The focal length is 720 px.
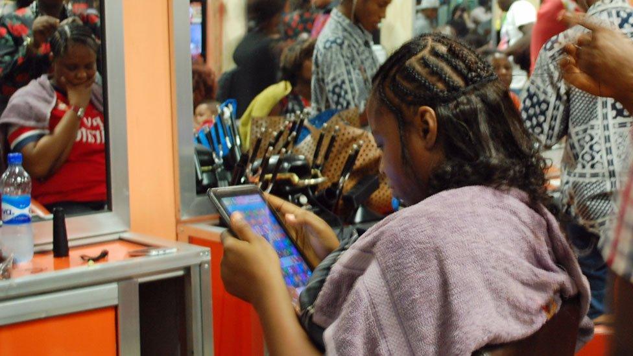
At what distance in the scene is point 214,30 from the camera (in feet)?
8.31

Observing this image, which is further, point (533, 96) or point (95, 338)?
point (533, 96)

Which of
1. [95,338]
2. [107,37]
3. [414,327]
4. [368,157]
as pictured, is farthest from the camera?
[368,157]

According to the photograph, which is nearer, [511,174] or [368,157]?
[511,174]

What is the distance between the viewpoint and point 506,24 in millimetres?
3578

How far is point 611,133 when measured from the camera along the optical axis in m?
2.25

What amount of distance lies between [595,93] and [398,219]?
60 cm

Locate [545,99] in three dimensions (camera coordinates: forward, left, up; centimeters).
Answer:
(233, -74, 25)

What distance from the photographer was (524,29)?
355cm

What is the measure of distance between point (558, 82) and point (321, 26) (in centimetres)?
105

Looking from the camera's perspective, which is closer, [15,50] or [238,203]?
[238,203]

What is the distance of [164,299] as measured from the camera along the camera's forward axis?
2104mm

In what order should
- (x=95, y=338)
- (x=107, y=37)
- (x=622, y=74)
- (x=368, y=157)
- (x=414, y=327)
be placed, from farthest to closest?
(x=368, y=157), (x=107, y=37), (x=95, y=338), (x=622, y=74), (x=414, y=327)

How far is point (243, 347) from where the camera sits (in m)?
2.39

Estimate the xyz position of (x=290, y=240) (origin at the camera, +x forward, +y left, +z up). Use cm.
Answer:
(143, 5, -13)

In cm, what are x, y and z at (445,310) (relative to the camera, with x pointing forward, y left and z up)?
(96, -17, -18)

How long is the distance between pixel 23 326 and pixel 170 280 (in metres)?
0.48

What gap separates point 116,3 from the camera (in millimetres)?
2234

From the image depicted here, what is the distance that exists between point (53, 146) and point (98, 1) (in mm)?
470

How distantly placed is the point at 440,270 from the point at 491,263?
8cm

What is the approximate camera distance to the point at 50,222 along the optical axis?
2123 millimetres

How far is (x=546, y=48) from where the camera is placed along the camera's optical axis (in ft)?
6.17

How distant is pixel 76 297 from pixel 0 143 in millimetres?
569
